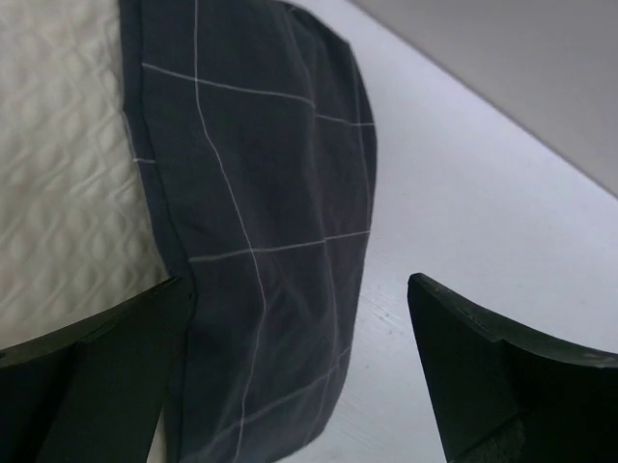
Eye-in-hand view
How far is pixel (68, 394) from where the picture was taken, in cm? approx. 7.6 cm
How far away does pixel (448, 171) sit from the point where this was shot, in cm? approx. 44.7 cm
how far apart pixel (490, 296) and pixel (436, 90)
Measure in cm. approx. 25.3 cm
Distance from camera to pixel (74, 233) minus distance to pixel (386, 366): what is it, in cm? approx. -25.4 cm
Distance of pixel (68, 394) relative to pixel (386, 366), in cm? approx. 37.7 cm
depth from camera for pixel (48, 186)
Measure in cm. approx. 15.4 cm
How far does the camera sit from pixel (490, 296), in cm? approx. 43.7 cm
